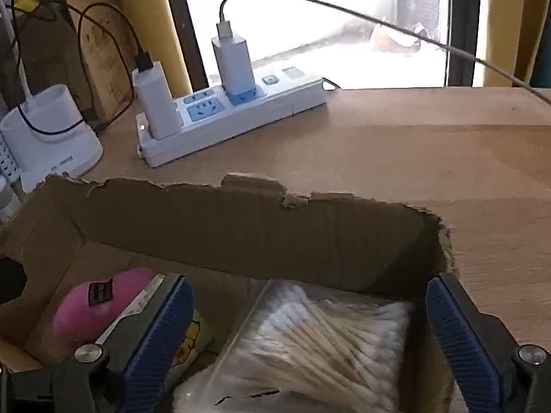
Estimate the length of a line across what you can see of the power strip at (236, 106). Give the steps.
Real size: about 18.7 cm
Opposite edges: (138, 143), (317, 76)
Size in the image = sqrt((317 - 138)^2 + (143 - 76)^2) = 191 px
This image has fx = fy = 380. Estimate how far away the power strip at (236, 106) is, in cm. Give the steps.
Distance = focal length * real size / size in the image = 380 * 18.7 / 191 = 37.2 cm
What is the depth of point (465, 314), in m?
0.091
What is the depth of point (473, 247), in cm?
22.6
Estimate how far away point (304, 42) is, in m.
1.971
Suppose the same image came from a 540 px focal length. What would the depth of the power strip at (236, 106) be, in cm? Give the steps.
Distance = focal length * real size / size in the image = 540 * 18.7 / 191 = 52.9 cm
